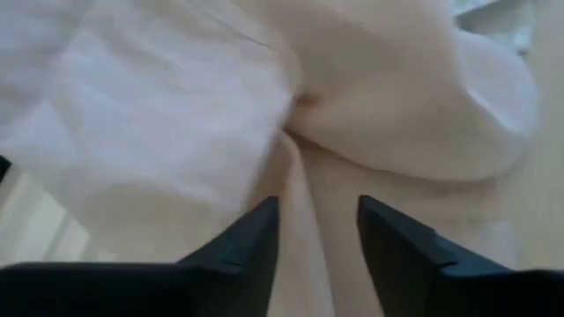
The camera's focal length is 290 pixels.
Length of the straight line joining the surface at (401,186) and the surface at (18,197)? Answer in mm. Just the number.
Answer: 367
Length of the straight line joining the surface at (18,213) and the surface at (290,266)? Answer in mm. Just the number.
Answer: 299
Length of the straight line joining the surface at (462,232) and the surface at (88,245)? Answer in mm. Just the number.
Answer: 269
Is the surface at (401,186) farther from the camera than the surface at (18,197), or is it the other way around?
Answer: surface at (18,197)
